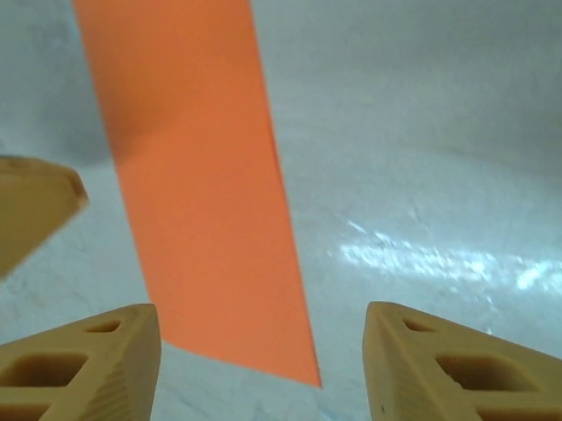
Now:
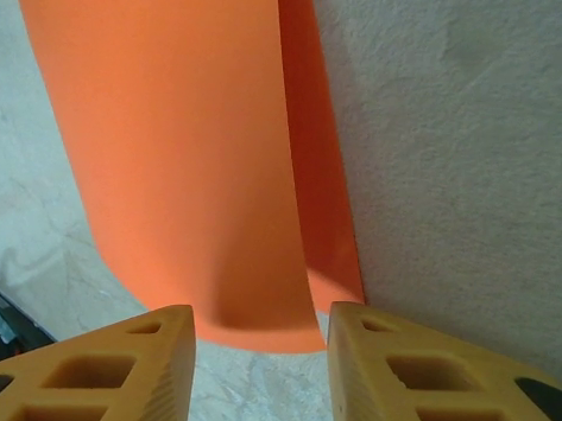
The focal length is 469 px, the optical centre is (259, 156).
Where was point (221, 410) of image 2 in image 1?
out of view
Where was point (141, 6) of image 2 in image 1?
[204, 209]
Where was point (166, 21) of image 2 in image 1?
[217, 218]
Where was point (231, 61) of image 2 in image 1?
[249, 240]
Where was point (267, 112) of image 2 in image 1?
[267, 264]
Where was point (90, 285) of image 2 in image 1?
hidden
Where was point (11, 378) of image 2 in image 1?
on the gripper
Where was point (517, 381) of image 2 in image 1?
on the gripper
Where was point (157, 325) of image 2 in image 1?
on the gripper
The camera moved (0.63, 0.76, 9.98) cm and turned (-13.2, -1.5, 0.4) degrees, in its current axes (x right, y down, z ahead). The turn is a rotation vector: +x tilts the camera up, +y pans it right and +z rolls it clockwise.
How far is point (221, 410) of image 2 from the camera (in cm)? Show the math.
Match in image 1: out of view, so can't triangulate
Estimated depth ≈ 17.8 cm
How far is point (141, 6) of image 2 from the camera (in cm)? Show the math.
Match in image 1: (204, 209)
Lens distortion: small
With the camera's turn undone = (204, 209) rotated by (13.2, 1.5, -0.4) degrees = (216, 101)
Shift in y = 101 - 6 = 95 px
Pixels from centre = 101 - 156 = -55 px
Depth = (focal length × move down - pixels from centre × move ahead) / shift = (469 × 0.76 - (-55) × 9.98) / 95 = (356.44 - (-548.9)) / 95 = 905.34 / 95 = 9.5 cm
